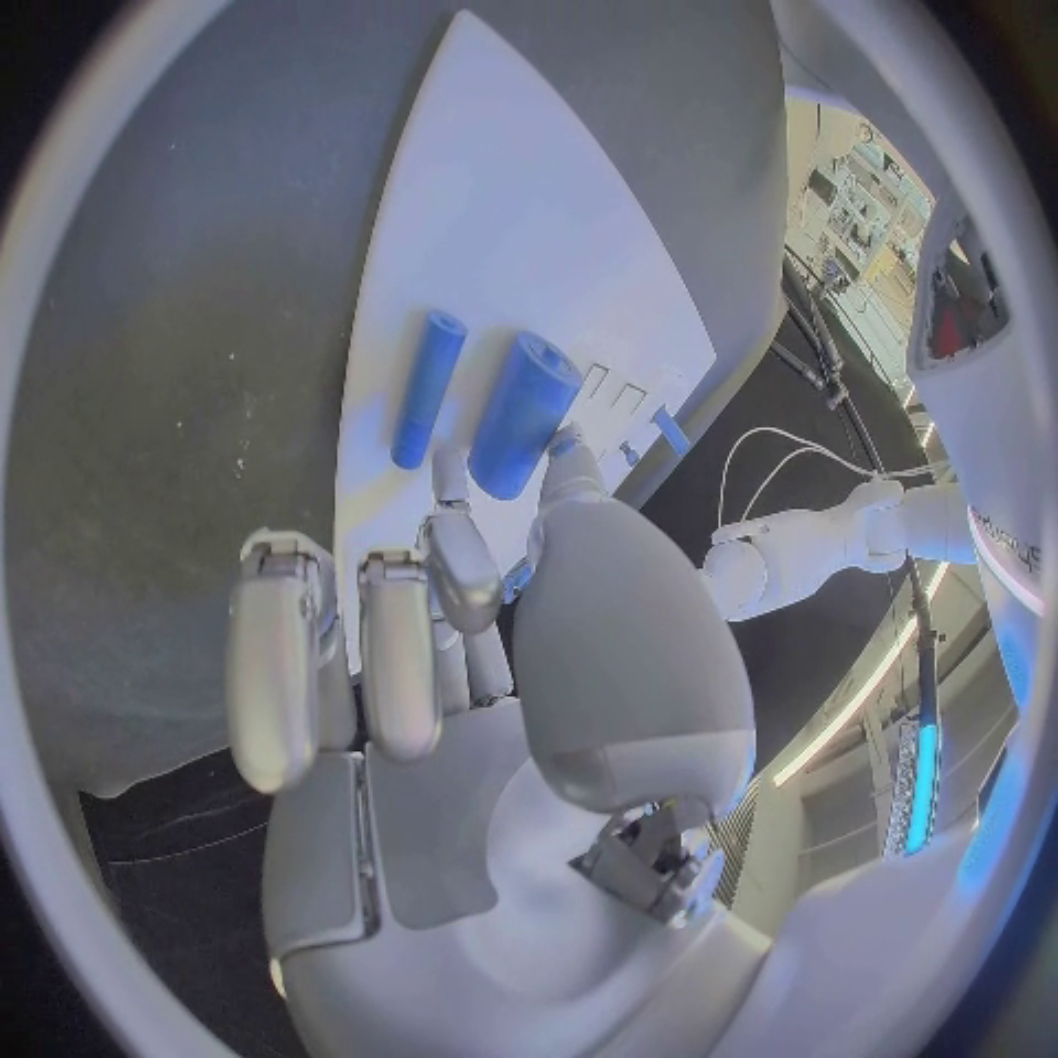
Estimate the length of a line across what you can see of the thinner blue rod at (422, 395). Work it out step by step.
Actual size ≈ 4.9 cm
Opposite edges: (399, 466), (449, 318)
Apparent size = √((449 − 399)² + (466 − 318)²) = 156 px
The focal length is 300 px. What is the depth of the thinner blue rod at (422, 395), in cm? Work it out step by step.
Distance from the camera = focal length × actual size / apparent size = 300 × 4.9 / 156 = 9.4 cm
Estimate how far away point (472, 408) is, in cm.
13.5
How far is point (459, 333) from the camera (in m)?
0.085
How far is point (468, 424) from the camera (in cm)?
14.1
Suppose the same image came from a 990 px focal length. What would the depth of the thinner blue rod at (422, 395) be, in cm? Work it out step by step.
Distance from the camera = focal length × actual size / apparent size = 990 × 4.9 / 156 = 31.1 cm
